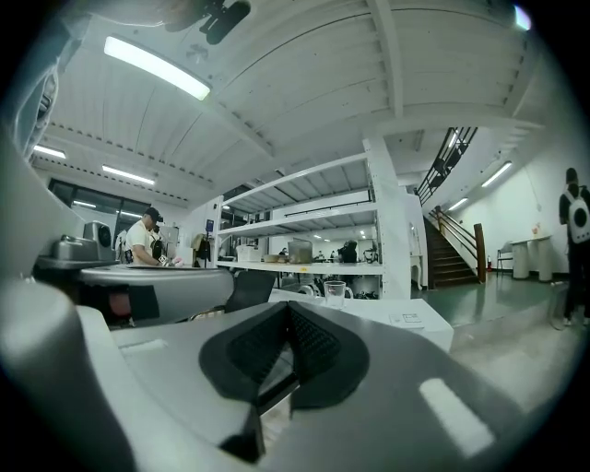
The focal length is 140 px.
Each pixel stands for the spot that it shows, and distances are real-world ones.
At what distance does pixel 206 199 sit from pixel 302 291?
353.0 cm

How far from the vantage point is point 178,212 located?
378.3 cm

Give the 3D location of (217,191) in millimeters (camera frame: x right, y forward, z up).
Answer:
(-1885, 3129, 1059)

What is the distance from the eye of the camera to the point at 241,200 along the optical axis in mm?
1709

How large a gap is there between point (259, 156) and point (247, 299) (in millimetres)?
2317

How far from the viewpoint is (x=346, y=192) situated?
1.527 metres

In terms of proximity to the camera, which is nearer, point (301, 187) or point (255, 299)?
point (255, 299)

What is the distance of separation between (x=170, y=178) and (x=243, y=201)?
8.760ft

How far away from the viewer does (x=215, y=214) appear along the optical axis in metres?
4.930

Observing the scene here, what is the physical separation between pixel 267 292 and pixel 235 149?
2303 millimetres

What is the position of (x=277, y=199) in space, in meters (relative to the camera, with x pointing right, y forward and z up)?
(-0.195, 1.746, 0.440)

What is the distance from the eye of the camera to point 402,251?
1.011 m

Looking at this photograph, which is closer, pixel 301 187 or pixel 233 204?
pixel 301 187

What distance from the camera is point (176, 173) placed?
2.300 meters

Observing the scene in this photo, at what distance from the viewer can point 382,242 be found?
0.769 m

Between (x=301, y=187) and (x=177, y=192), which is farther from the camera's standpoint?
(x=177, y=192)

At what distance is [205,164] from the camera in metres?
2.333
